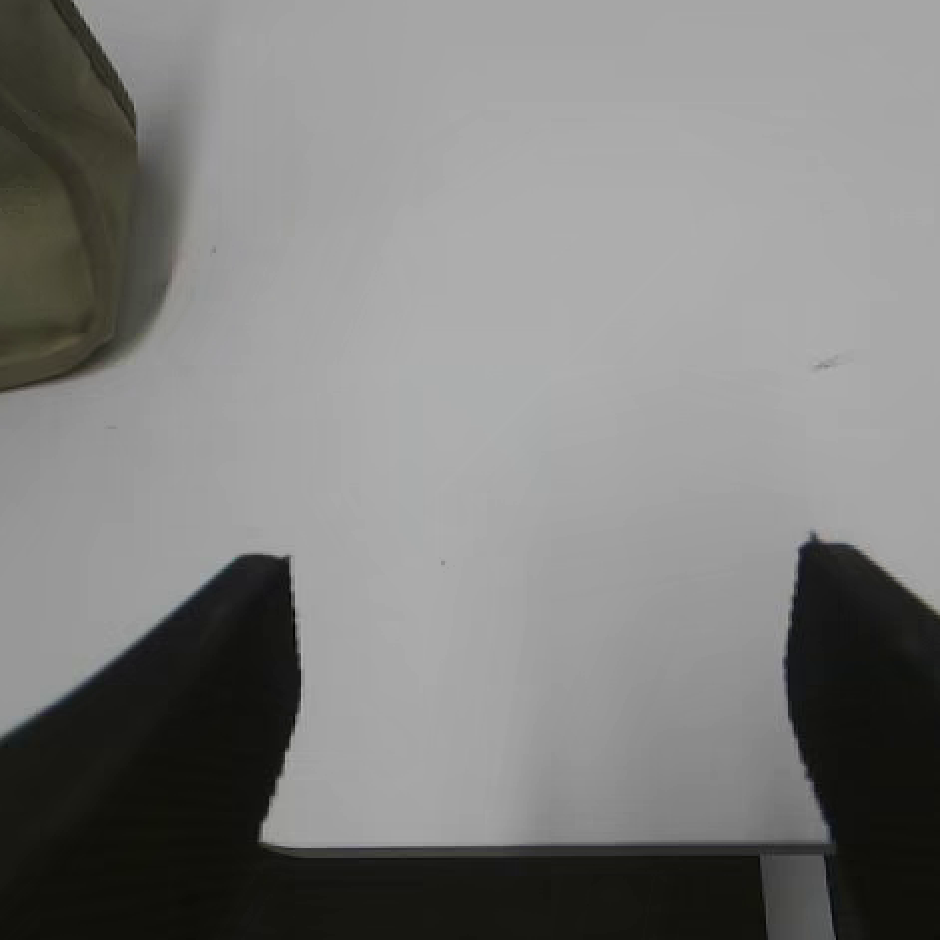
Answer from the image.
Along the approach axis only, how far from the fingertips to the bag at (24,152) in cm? 27.5cm
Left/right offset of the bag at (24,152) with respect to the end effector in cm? left by 18.5cm
